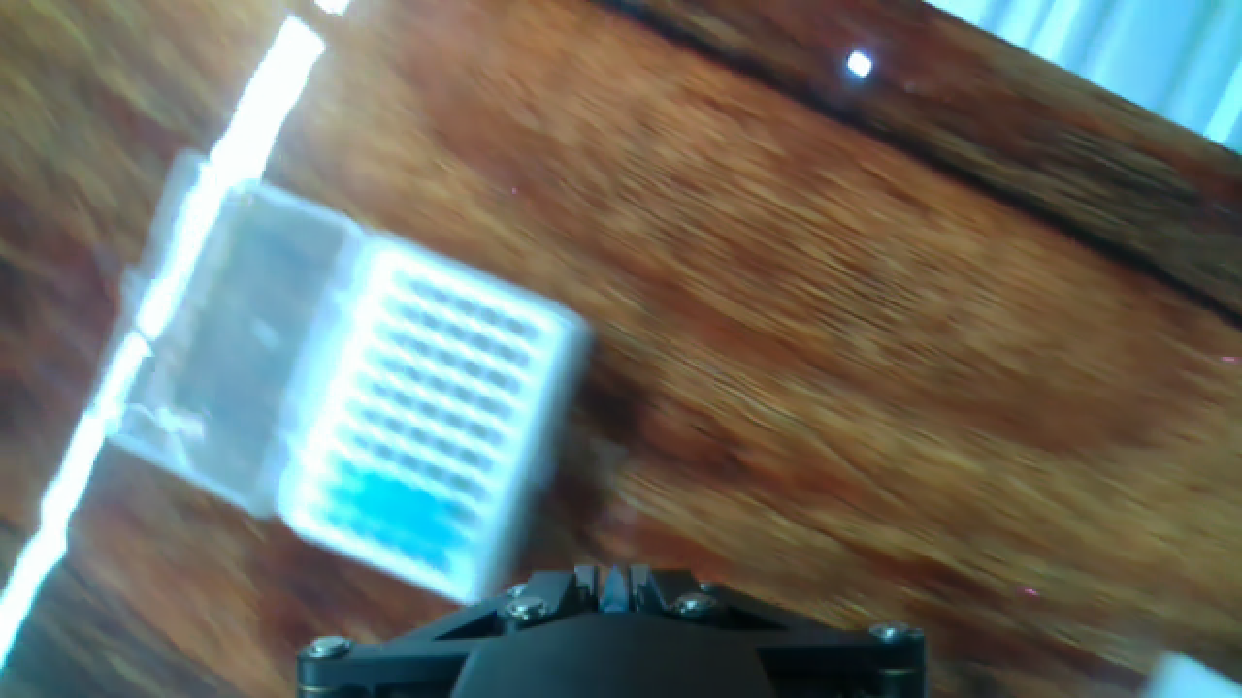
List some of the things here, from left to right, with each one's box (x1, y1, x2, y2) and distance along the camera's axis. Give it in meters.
white pipette tip box: [101, 157, 592, 603], 0.338 m
white object: [279, 238, 586, 599], 0.337 m

